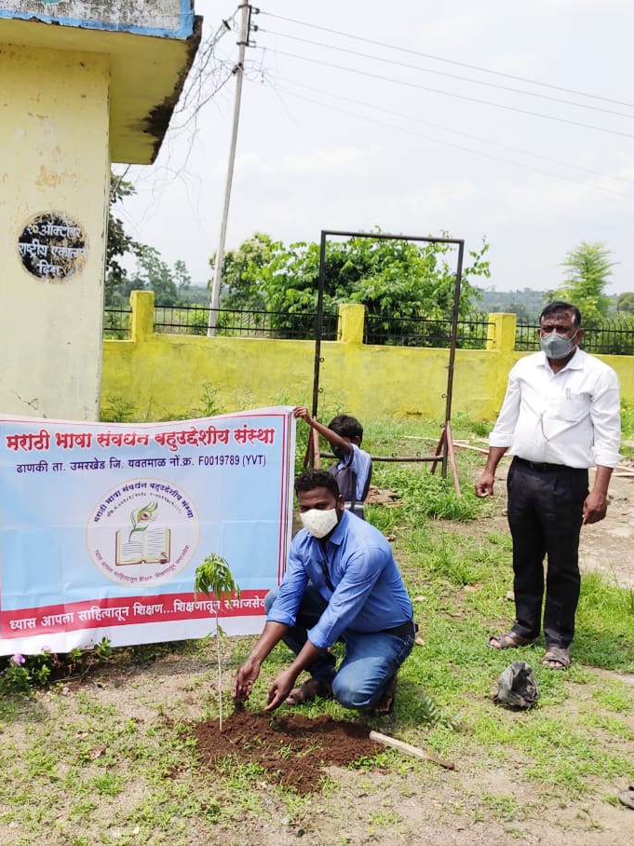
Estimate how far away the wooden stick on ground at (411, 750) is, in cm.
344.3
